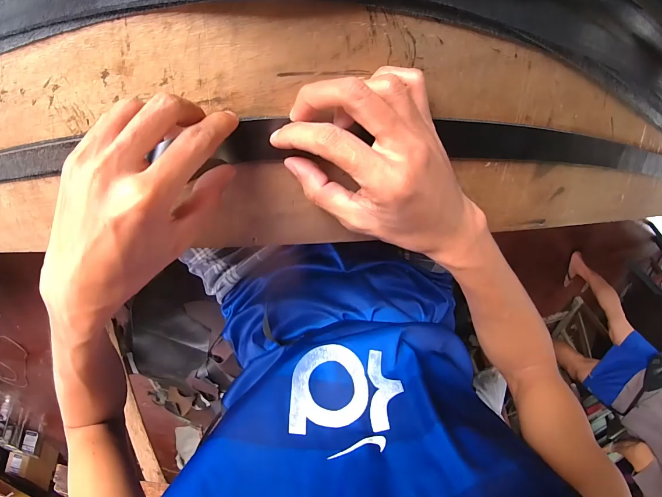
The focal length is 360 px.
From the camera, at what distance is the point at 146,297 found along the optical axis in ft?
3.89

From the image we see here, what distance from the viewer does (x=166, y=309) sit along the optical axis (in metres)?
1.20

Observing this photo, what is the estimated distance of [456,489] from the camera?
7.72 inches

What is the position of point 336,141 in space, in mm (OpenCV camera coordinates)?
(4, -56, 184)

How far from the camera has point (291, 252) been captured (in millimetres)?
429

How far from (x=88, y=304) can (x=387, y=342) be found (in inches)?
10.43

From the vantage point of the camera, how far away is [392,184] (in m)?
0.18

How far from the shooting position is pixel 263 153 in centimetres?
22.7

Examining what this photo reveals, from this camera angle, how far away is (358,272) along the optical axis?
0.41 m

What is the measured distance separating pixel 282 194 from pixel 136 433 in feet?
3.44

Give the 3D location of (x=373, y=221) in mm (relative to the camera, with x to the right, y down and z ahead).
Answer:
(27, -17, 227)

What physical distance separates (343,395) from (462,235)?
0.547ft

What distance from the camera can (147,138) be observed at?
0.15 metres

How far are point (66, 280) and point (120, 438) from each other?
22.6cm

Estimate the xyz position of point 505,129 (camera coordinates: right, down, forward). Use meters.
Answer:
(0.143, -0.091, 0.253)

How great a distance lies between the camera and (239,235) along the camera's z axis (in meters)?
0.27
